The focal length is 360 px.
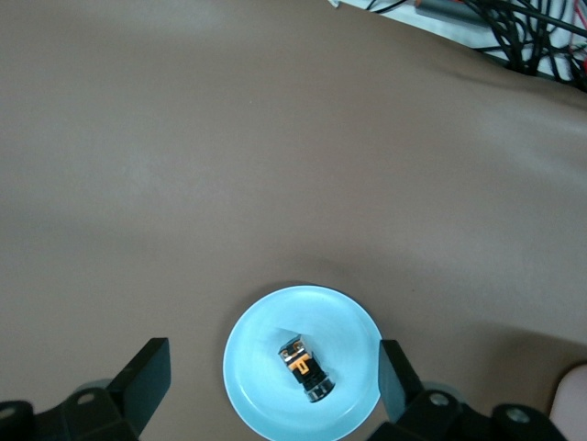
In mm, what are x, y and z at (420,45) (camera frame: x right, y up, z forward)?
(149, 215, 425)

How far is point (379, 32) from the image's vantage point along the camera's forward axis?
42.2 cm

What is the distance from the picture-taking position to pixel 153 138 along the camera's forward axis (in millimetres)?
410

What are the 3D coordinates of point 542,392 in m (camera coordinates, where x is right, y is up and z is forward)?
(0.303, -0.207, 0.434)

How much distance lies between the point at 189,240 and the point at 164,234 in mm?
29

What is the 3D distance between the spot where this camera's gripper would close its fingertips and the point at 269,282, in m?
0.255

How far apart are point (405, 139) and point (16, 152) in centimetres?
45.1

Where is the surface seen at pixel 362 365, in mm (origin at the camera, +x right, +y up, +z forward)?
(78, -165, 415)

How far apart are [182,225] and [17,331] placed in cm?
22.3

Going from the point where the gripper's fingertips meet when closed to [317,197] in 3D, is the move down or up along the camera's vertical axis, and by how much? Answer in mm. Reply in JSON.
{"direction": "up", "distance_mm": 93}

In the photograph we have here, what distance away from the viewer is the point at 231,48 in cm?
41.4

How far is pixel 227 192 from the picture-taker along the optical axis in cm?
41.5

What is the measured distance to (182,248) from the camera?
16.25 inches

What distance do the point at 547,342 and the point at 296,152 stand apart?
0.385m

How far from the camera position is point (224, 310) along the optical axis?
416mm

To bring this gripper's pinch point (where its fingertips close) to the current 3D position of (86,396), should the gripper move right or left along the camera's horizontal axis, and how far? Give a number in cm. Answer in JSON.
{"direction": "left", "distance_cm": 5.2}

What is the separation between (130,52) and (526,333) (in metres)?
0.581

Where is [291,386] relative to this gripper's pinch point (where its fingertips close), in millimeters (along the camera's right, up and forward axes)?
(4, -128, 252)

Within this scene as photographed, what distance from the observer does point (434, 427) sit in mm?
91

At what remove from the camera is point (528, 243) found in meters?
0.432

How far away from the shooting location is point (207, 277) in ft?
1.360

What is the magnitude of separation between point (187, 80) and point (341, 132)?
0.190 metres
